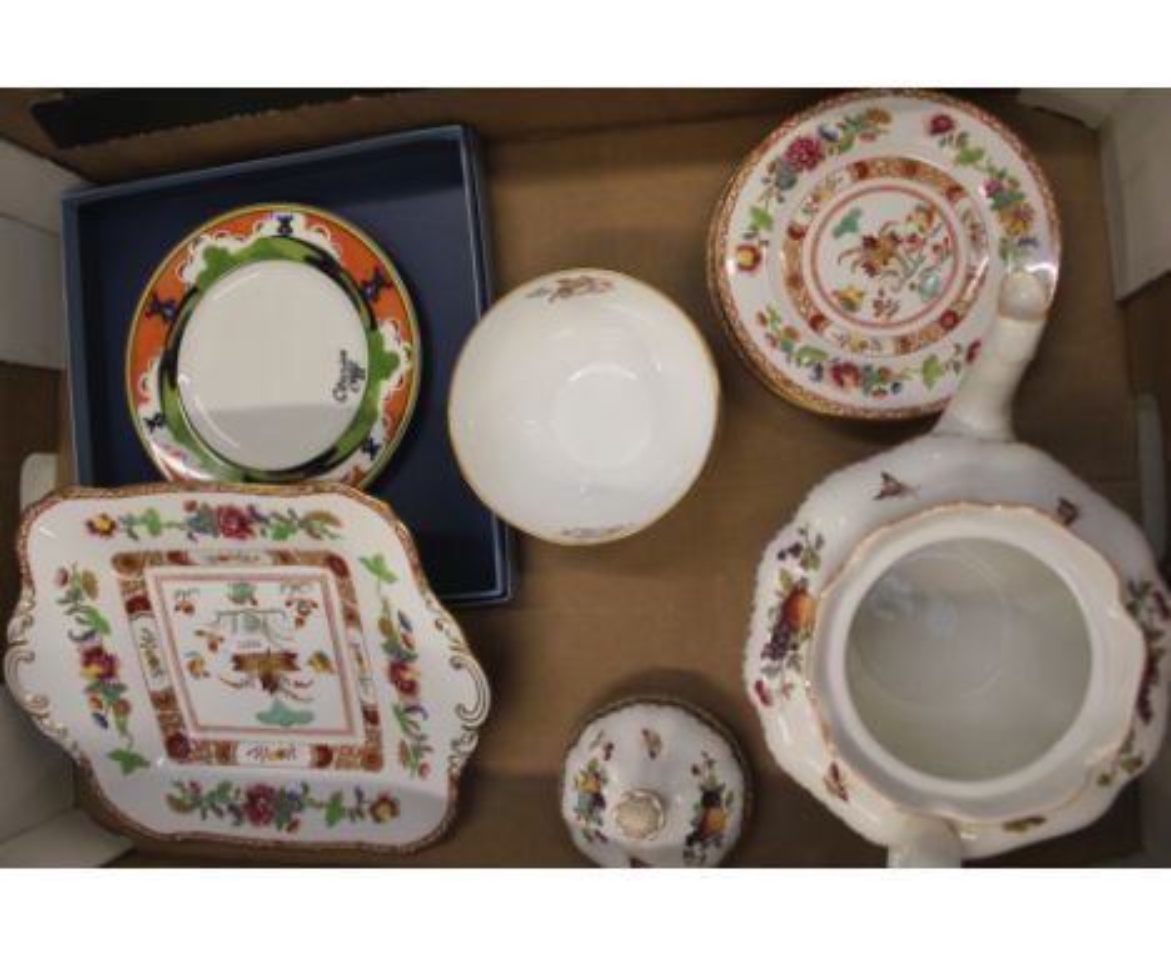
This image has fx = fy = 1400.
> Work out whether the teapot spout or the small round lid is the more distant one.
small round lid
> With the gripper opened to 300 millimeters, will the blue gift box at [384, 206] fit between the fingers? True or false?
true
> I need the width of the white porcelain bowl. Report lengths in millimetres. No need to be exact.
127
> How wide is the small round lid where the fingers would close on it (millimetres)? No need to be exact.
84
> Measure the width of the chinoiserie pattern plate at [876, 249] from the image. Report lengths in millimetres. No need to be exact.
161
